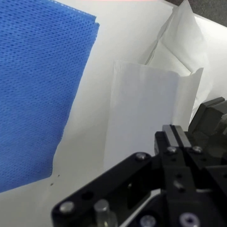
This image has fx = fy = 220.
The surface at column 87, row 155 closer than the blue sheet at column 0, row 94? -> nope
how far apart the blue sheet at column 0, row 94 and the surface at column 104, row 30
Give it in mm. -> 138 millimeters
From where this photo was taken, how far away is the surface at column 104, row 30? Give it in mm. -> 266 millimeters
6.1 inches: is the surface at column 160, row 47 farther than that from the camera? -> yep
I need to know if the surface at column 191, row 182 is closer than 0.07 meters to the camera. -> nope
